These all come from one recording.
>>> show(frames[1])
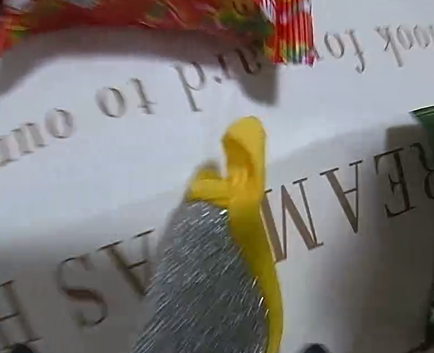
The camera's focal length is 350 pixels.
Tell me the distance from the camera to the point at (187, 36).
The point at (187, 36) sits about 4.2 inches away.
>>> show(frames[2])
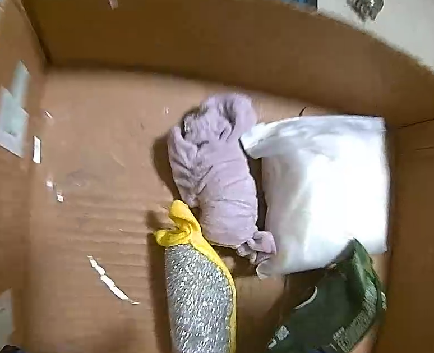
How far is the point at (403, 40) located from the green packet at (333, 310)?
Around 63.7 inches, point to point.
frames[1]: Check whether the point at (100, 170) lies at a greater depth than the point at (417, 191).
no
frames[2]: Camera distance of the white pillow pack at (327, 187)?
That's 8.6 inches.
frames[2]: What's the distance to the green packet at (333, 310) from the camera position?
The green packet at (333, 310) sits about 8.4 inches away.
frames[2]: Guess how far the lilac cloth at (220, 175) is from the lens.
8.6 inches from the camera.
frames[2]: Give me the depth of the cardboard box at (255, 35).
The depth is 8.1 inches.
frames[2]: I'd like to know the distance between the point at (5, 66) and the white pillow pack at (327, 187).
Close to 7.9 inches.
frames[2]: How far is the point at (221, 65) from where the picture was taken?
Depth: 9.7 inches.
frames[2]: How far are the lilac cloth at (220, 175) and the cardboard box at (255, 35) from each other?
Looks like 3.7 inches.
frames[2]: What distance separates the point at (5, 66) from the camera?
5.9 inches, roughly.
